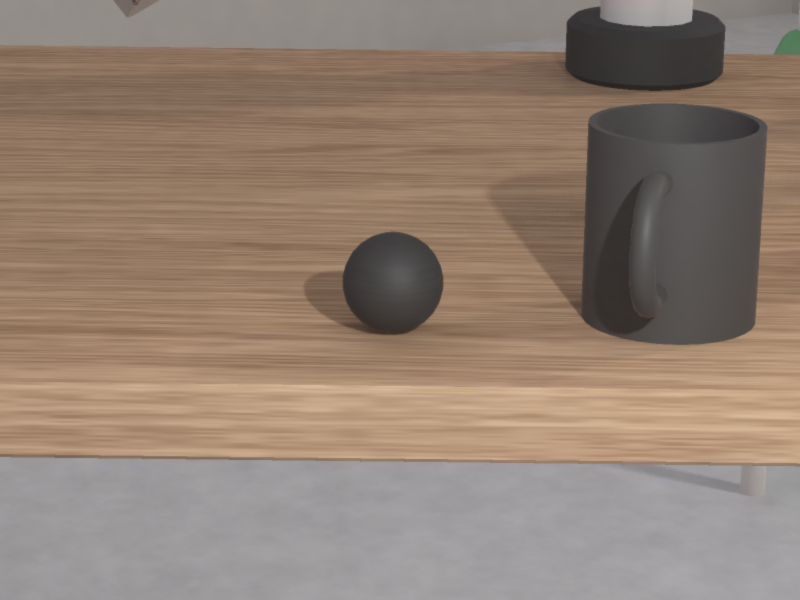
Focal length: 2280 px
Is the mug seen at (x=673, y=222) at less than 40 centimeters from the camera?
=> No.
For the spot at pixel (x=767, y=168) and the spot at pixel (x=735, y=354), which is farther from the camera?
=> The spot at pixel (x=767, y=168).
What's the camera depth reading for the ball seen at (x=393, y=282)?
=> Approx. 87.9 centimeters.
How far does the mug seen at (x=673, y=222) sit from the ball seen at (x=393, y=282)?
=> Approx. 11.0 centimeters.
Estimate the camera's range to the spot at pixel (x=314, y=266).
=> Approx. 98.7 centimeters.
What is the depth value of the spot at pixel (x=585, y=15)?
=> Approx. 136.5 centimeters.
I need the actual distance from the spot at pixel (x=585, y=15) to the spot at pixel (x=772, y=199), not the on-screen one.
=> Approx. 29.8 centimeters.
